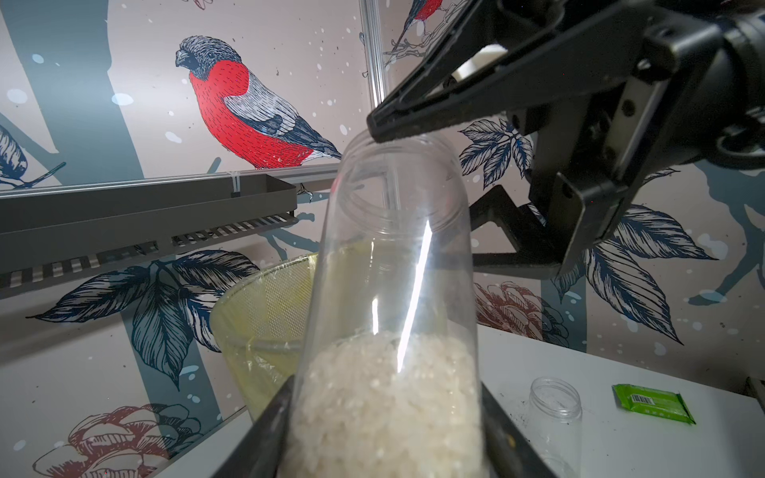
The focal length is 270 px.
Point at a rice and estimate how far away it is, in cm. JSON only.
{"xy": [375, 422], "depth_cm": 6.3}
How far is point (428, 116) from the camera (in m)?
0.090
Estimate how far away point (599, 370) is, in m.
0.504
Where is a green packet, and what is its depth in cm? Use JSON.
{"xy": [662, 404], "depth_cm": 41.1}
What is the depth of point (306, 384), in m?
0.072
